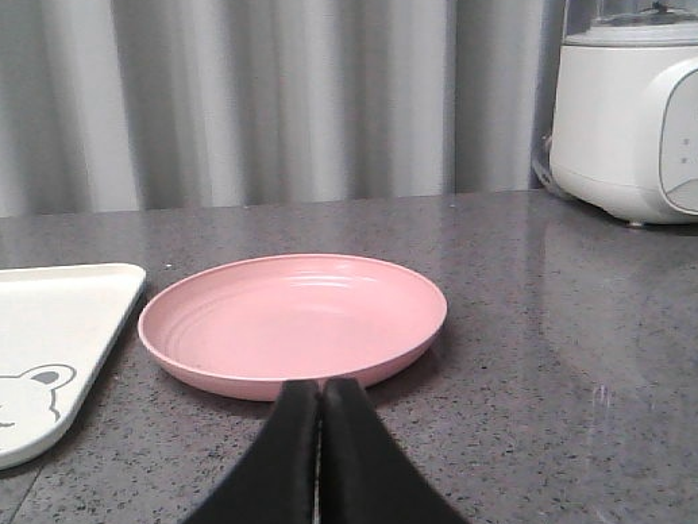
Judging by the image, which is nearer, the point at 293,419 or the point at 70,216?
the point at 293,419

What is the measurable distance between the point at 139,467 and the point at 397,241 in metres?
0.372

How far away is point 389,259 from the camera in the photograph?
0.585 m

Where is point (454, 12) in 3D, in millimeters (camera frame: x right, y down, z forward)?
(116, -276, 753)

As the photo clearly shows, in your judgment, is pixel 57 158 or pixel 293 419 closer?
pixel 293 419

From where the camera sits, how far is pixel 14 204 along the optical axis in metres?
0.781

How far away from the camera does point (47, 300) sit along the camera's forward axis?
50.3cm

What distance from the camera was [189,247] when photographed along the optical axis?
640 millimetres

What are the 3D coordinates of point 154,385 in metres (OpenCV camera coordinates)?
(-0.114, 0.073, 0.392)

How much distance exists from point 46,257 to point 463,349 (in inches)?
16.27

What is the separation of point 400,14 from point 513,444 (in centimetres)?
56.0

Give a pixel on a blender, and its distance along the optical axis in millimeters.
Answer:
(660,108), 574 millimeters

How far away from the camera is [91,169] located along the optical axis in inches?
30.91

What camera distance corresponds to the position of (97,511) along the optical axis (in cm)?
29.4

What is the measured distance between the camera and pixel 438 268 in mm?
564

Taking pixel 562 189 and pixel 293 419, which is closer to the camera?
pixel 293 419

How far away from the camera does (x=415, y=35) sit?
0.757 meters

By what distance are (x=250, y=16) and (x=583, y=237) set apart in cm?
42.7
